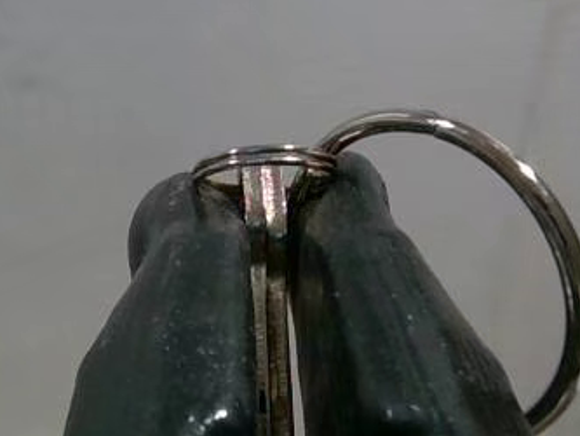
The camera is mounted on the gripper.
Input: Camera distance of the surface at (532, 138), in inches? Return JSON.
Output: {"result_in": 25.9}
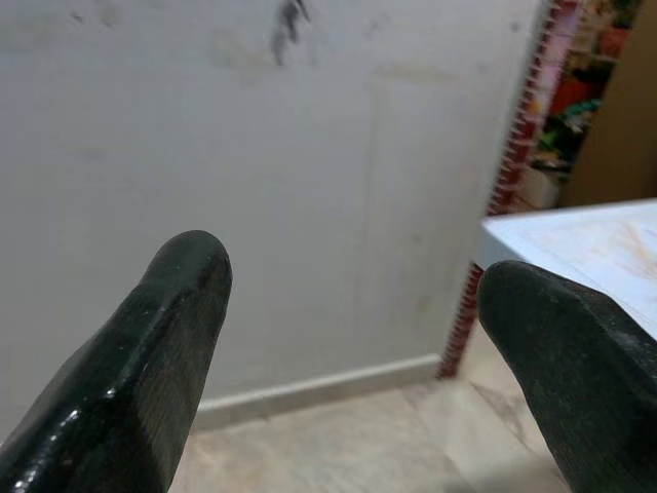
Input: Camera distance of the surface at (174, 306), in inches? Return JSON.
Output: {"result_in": 2.7}
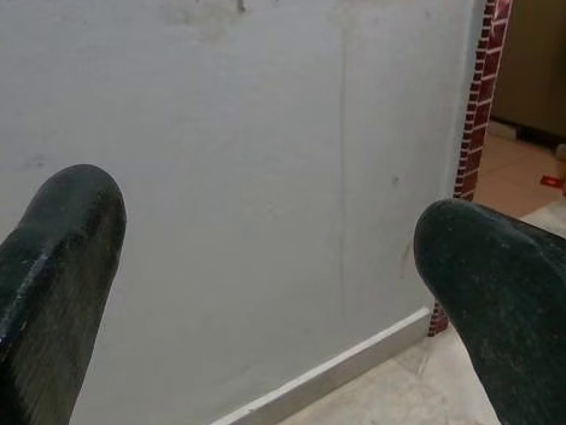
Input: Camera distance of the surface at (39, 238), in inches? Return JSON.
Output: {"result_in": 2.7}
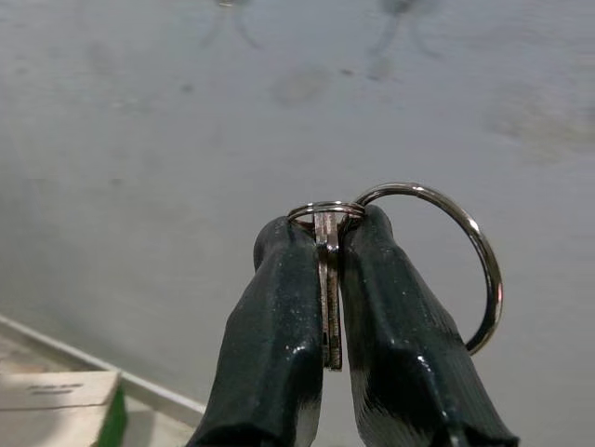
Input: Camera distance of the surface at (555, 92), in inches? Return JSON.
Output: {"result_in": 14.1}
